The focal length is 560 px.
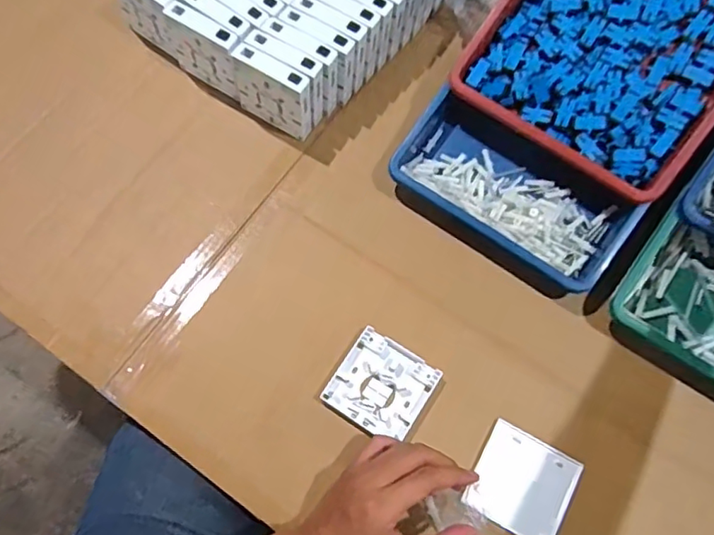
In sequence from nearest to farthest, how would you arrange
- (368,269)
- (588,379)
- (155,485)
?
(155,485)
(588,379)
(368,269)

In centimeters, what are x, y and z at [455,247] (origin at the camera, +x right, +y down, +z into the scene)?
(10.8, -2.1, 62.7)

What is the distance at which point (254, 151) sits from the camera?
632 millimetres

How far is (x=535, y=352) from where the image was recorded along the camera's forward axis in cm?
57.9

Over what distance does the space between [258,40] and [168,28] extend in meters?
0.119

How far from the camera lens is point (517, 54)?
60.0cm

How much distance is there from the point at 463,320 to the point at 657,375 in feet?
0.618

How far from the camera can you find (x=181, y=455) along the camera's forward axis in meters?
0.526

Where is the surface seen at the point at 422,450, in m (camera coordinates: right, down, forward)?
(0.053, 0.151, 0.455)

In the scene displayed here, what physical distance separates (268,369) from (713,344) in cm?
44.1

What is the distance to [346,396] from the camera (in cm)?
53.1

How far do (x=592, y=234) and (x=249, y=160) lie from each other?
37.3 centimetres

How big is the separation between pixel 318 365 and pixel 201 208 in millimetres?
213

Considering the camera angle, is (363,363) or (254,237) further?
(254,237)

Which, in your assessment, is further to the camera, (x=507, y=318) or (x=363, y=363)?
(x=507, y=318)

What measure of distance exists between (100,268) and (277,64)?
277 mm

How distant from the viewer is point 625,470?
527 mm

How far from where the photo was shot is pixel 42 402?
1212 mm

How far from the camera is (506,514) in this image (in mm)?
495

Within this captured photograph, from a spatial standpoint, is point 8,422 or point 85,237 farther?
point 8,422

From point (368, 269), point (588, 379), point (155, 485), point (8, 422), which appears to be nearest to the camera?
point (155, 485)

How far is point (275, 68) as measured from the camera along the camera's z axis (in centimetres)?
56.8

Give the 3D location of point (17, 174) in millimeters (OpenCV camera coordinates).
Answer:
(-380, -103, 610)
